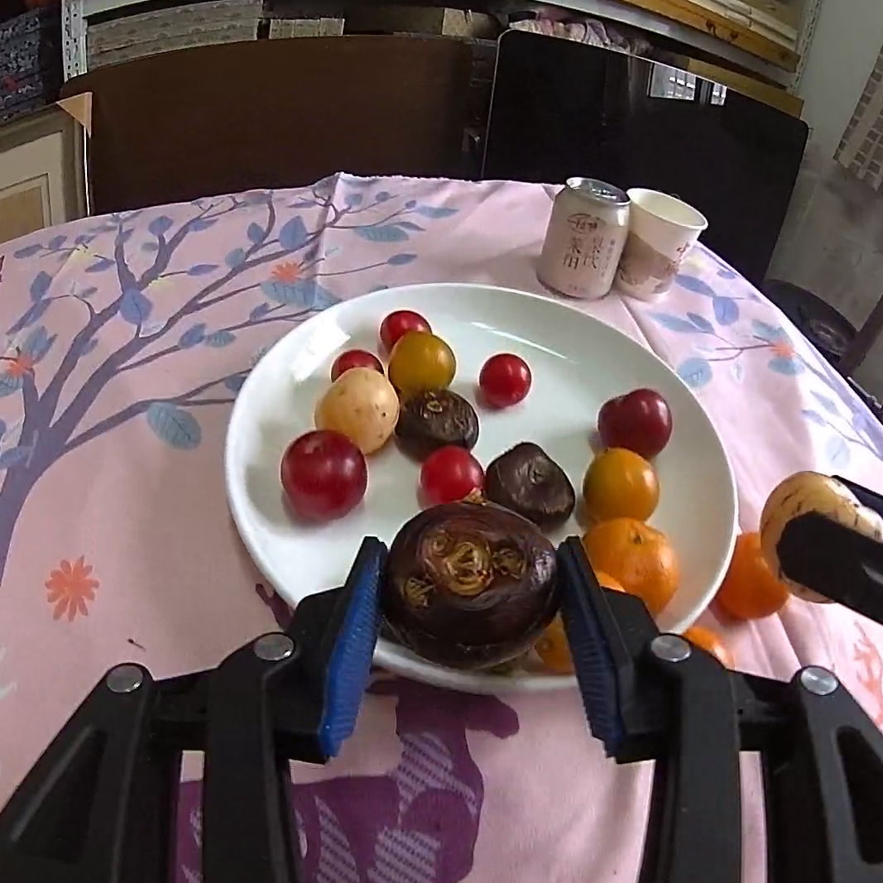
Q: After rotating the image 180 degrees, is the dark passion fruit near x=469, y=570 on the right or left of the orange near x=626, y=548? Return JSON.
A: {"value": "right"}
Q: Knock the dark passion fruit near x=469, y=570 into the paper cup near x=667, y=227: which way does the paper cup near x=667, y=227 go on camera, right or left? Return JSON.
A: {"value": "right"}
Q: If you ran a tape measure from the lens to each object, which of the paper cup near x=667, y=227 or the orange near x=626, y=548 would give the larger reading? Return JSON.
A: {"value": "the paper cup"}
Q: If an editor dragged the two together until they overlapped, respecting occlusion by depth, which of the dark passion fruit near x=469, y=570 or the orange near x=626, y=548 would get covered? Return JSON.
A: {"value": "the orange"}
